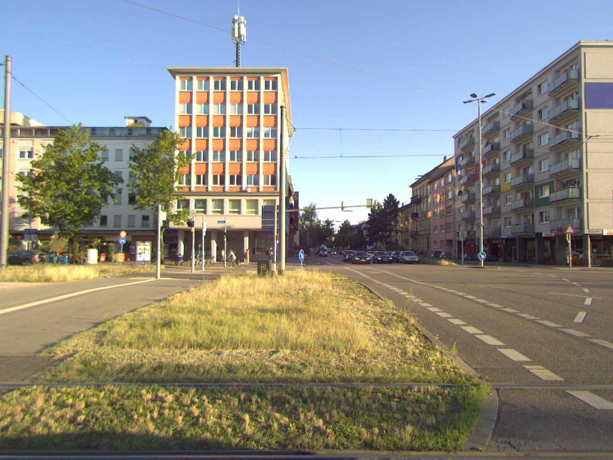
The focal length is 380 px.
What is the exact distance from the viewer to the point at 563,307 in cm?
860

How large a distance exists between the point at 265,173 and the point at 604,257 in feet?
129

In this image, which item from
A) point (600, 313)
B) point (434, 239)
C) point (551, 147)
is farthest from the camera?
point (434, 239)

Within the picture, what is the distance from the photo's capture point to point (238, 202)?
4551 centimetres

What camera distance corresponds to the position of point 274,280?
13.3 meters

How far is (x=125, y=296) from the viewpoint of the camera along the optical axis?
9.74m

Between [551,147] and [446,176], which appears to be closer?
[551,147]

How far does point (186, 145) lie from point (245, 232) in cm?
1229

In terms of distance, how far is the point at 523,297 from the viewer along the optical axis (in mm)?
10172

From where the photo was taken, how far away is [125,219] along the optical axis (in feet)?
169

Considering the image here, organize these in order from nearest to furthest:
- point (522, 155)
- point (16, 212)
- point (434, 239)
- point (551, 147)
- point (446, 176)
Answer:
point (551, 147) < point (522, 155) < point (16, 212) < point (446, 176) < point (434, 239)

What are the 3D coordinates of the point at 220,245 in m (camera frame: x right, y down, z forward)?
(-11.78, 1.97, 51.30)

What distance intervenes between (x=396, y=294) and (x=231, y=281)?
17.6 ft

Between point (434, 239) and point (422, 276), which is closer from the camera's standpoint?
point (422, 276)

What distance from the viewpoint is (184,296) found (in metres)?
9.32

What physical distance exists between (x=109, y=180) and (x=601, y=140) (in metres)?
52.2

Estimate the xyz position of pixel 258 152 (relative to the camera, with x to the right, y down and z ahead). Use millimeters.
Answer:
(-5835, -8991, 45587)

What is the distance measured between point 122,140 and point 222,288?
49.1 m

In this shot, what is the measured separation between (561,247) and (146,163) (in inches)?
1832

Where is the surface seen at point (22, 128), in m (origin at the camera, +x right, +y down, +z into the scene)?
(-41.09, -14.02, 53.65)

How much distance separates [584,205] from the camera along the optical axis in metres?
36.8

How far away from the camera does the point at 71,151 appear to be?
137 feet

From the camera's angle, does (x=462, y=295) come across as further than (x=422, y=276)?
No
